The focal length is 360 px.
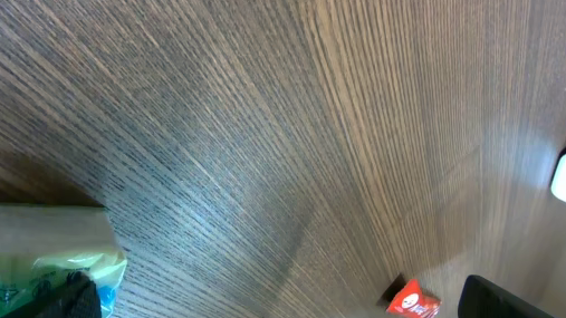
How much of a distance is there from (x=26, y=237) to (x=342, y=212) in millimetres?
140

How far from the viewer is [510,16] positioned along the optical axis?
0.20m

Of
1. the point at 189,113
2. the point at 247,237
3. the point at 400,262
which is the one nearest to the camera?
the point at 189,113

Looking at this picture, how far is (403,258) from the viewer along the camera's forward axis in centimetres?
26.5

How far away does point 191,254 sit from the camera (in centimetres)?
14.0

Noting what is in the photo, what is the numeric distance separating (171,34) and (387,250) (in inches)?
7.89

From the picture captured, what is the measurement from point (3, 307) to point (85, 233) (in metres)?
0.02

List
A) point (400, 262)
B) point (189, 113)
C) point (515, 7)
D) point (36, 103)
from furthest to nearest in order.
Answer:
point (400, 262), point (515, 7), point (189, 113), point (36, 103)

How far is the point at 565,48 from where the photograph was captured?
0.851 ft

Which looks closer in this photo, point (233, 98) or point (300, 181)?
point (233, 98)

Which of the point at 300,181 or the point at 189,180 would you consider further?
the point at 300,181

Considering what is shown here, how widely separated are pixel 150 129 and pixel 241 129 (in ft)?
0.10

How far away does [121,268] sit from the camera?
0.10 meters

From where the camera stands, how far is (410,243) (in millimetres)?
261

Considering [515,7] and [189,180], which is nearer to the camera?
[189,180]

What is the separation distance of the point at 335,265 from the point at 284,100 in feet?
0.39

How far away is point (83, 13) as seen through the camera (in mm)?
86

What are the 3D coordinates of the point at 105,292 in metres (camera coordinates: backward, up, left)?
(-0.095, -0.036, 0.048)

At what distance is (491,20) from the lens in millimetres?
188

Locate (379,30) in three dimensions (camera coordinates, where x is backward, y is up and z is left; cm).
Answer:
(-14.4, 5.1, -3.8)

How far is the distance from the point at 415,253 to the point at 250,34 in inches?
8.92

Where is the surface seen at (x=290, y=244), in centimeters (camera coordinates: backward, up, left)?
(-17.6, -4.2, -0.4)

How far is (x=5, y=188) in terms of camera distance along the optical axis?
0.09 m
